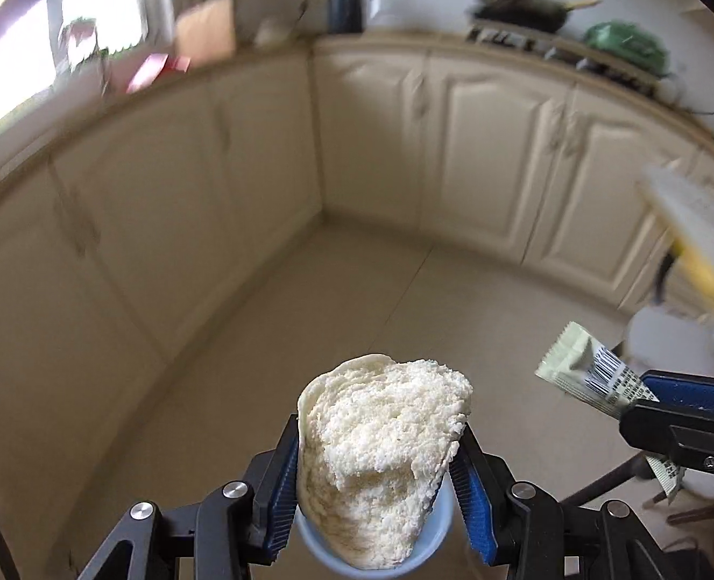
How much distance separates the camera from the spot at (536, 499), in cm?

6.4 cm

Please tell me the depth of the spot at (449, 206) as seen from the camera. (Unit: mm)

1102 mm

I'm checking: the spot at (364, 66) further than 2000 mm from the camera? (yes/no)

No

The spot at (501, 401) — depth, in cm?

74.9 cm

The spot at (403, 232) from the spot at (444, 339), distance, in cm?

50.9 cm

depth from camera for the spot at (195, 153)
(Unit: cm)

66.8 cm

